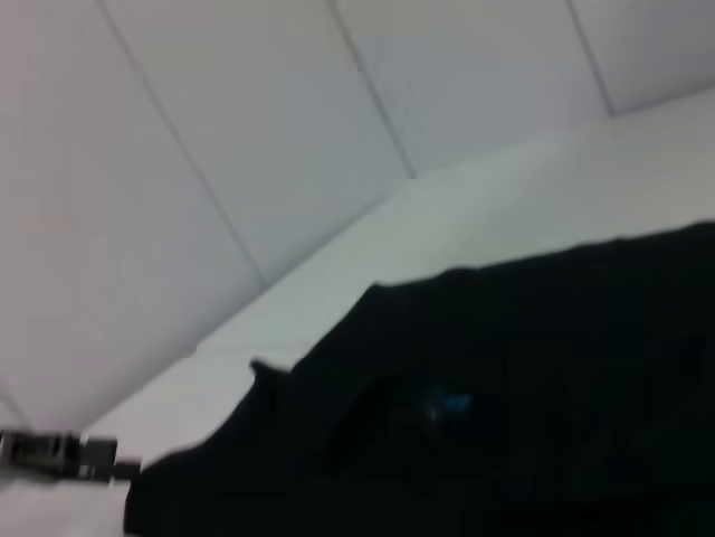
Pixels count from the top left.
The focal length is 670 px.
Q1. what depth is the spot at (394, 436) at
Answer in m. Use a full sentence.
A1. In this image, the depth of the spot at (394, 436) is roughly 0.489 m.

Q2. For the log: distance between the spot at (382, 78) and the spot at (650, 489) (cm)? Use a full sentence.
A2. The spot at (382, 78) and the spot at (650, 489) are 100.9 cm apart.

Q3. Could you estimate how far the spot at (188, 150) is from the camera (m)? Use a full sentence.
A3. Looking through the camera, the spot at (188, 150) is about 1.033 m away.

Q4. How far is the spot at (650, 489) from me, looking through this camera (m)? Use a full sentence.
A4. Along the camera's viewing axis, the spot at (650, 489) is 0.326 m out.

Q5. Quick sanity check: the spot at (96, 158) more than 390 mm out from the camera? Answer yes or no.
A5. Yes.

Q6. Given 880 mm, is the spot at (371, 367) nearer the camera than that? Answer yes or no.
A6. Yes.

